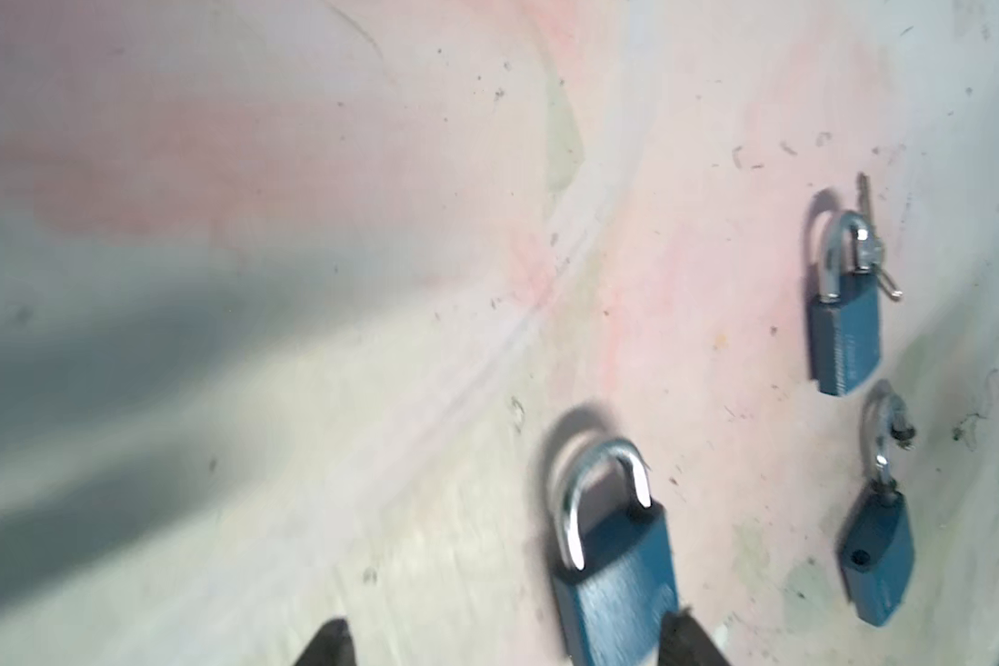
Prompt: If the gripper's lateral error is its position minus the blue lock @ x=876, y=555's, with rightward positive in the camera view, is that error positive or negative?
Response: Negative.

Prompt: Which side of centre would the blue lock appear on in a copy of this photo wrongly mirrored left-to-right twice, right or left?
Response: Right.

